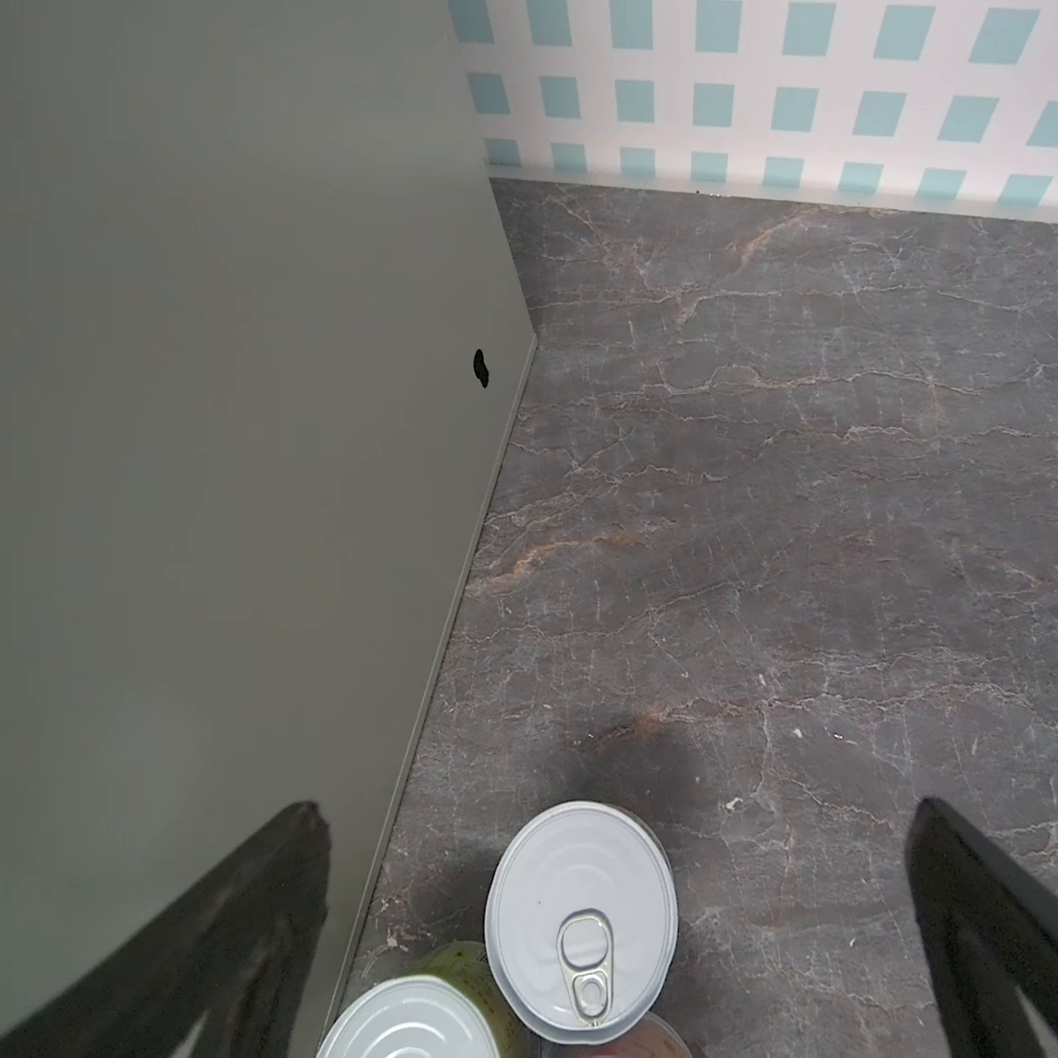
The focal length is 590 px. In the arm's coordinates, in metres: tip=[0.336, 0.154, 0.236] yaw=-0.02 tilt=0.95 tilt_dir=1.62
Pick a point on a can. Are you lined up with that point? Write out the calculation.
Can: pixel (581, 912)
Going straight down, the gripper lands at: (649, 836)
Gap right in the image ≈ -0.027 m
Gap up in the image ≈ -0.026 m
Image right, in the arm's axes = (cos(yaw), sin(yaw)) = (cos(-0.02), sin(-0.02)) = (1.000, -0.020)
Image up, in the arm's axes = (-sin(yaw), cos(yaw)) = (0.020, 1.000)
Move = gap right × image right + gap up × image up = -0.027 × (1.000, -0.020) + (-0.026) × (0.020, 1.000) = (-0.028, -0.025) m
New position = tip + move = (0.336, 0.154) + (-0.028, -0.025) = (0.308, 0.129) m
Distance to move = √((-0.028)² + (-0.025)²) = 0.038 m
Lined up (within 0.02 m)? 0.038 ≥ 0.02, so no
